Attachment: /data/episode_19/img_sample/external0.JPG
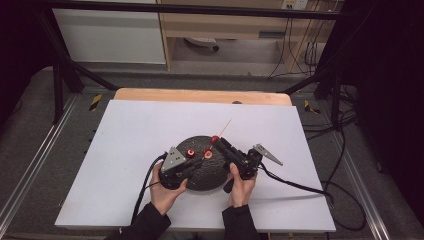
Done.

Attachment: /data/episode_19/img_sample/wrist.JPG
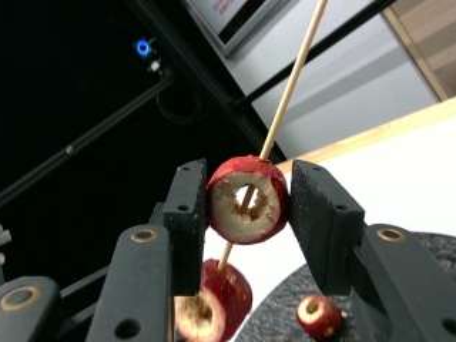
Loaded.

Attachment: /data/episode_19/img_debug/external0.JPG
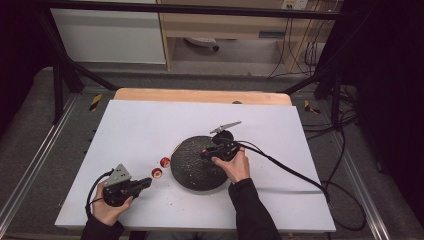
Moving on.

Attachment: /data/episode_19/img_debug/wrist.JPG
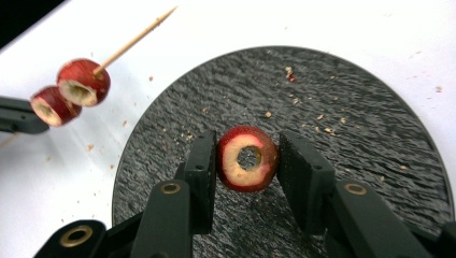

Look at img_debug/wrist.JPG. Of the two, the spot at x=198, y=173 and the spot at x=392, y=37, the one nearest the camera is the spot at x=198, y=173.
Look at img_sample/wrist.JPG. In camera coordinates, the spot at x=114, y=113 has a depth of 1.40 meters.
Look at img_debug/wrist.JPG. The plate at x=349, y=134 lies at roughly 0.15 meters from the camera.
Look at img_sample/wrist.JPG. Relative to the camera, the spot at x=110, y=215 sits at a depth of 1.33 meters.
